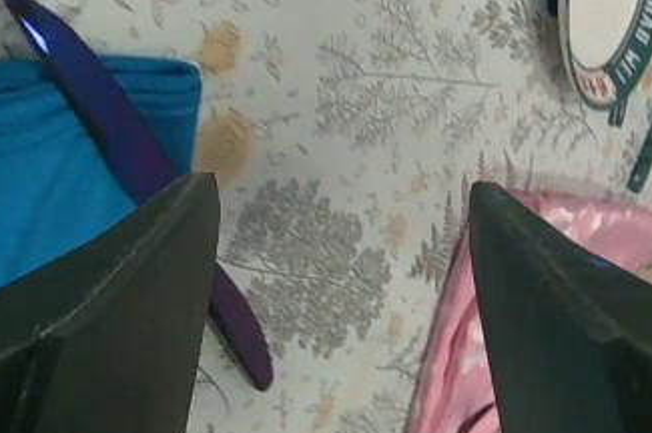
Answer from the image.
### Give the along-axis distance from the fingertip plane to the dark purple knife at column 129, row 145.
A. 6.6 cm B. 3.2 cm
A. 6.6 cm

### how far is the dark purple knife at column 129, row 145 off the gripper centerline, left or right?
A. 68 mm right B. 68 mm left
B. 68 mm left

